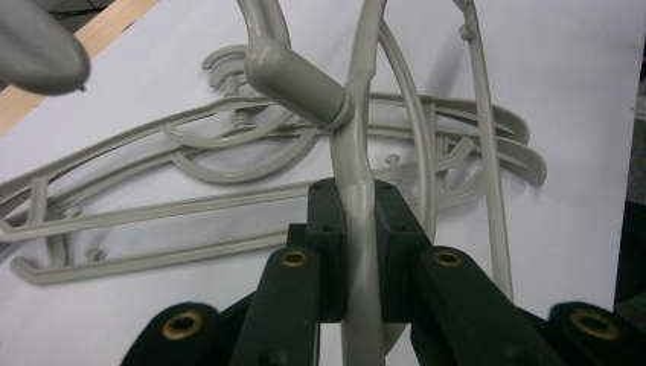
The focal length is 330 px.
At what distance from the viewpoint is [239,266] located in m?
0.23

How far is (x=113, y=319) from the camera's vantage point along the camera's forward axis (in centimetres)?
21.7

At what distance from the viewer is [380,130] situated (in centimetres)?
27.0

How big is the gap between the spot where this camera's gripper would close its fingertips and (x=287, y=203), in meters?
0.14

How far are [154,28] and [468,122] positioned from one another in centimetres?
34.8

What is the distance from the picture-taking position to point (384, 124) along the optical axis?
268 millimetres

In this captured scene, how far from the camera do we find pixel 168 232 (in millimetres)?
245

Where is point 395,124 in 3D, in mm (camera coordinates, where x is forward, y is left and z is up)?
(272, -60, 49)

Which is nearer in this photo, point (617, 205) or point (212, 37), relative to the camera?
point (617, 205)

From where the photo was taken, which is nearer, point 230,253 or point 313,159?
point 230,253

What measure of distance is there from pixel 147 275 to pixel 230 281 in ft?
0.20

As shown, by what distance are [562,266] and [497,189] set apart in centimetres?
6.1

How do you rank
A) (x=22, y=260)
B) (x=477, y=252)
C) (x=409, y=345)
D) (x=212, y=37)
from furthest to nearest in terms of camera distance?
(x=212, y=37)
(x=22, y=260)
(x=477, y=252)
(x=409, y=345)

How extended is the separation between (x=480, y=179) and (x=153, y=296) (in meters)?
0.24

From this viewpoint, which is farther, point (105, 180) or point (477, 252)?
point (105, 180)

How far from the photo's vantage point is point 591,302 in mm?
198

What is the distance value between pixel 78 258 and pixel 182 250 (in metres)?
0.08

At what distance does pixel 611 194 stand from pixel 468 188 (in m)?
0.10

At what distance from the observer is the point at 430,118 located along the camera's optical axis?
0.808ft

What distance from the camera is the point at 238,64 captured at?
32.1 centimetres

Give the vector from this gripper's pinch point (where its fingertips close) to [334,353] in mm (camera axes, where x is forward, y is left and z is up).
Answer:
(83, 3, -94)

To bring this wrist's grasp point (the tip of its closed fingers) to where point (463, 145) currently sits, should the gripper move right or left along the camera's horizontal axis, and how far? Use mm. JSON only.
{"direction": "right", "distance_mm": 92}

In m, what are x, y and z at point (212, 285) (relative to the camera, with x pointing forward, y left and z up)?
(0.223, 0.075, -0.069)

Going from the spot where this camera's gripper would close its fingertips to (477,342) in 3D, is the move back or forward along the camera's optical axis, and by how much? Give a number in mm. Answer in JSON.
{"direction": "back", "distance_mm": 66}

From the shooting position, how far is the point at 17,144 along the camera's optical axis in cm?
30.1

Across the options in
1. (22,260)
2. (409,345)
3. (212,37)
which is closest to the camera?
(409,345)

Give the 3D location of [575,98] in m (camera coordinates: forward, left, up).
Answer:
(0.274, -0.211, 0.071)
